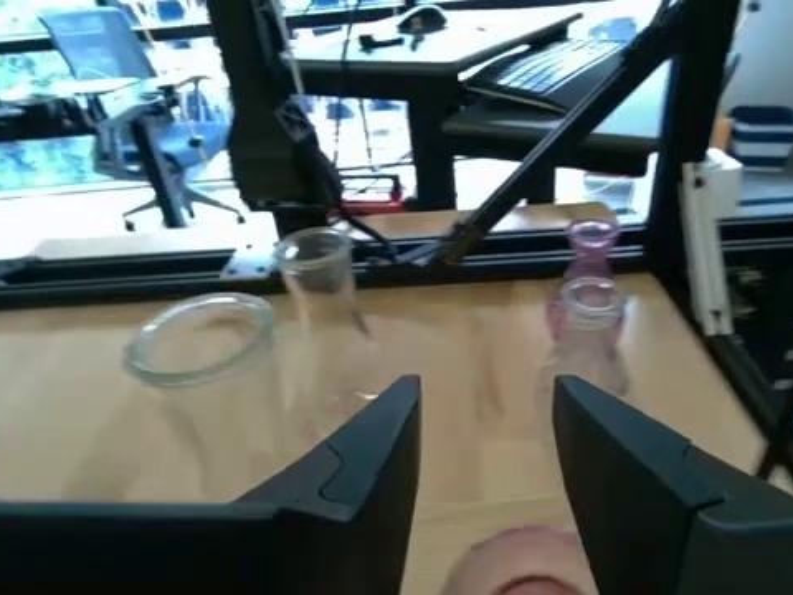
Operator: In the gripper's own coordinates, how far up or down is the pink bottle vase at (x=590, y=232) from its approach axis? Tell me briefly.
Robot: You'd move 3.0 cm down.
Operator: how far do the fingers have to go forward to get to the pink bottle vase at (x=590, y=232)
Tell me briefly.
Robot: Roughly 29.0 cm ahead of the tips.
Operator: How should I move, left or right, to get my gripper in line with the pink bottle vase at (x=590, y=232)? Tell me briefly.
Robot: I'd say right.
